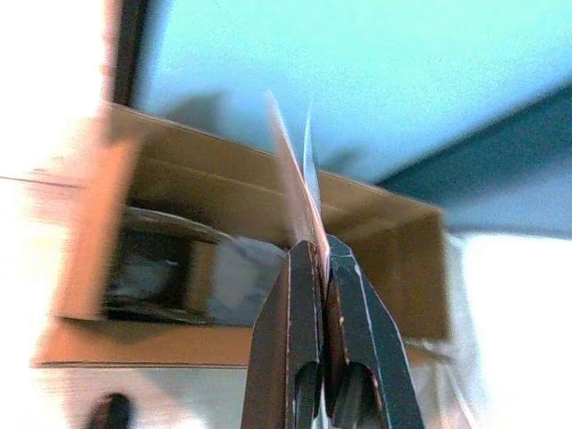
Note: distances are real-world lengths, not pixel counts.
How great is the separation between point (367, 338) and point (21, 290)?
72.6 centimetres

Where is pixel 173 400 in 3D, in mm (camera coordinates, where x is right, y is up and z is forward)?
(-198, -323, 625)

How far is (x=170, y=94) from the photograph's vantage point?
403mm

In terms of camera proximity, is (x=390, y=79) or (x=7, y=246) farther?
(x=7, y=246)

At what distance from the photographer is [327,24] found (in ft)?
1.012

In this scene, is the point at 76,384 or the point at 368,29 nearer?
the point at 368,29

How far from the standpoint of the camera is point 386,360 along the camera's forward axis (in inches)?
2.61

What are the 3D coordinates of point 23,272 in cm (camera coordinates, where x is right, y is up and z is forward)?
(-45.1, -9.9, 61.5)

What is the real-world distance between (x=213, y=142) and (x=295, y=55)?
11.6 cm

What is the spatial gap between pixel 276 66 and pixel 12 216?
578 mm

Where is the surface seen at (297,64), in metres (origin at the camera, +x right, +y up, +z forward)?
(0.008, 0.145, 0.354)

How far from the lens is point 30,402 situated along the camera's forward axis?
0.563 metres

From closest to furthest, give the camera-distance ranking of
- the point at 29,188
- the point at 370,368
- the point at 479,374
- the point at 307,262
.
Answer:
1. the point at 370,368
2. the point at 307,262
3. the point at 479,374
4. the point at 29,188

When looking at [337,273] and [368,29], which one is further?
[368,29]

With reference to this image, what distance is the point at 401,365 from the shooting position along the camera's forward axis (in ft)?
0.218

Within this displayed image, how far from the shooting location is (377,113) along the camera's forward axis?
0.430m

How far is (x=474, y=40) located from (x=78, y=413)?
2.369 feet

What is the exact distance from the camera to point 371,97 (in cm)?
40.3

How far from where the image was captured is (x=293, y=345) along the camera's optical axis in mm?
68

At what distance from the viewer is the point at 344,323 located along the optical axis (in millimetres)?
70

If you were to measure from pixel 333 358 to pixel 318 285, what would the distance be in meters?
0.017

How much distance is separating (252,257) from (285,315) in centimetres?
59.2

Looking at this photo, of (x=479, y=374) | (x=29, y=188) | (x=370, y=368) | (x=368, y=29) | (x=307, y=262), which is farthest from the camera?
(x=29, y=188)
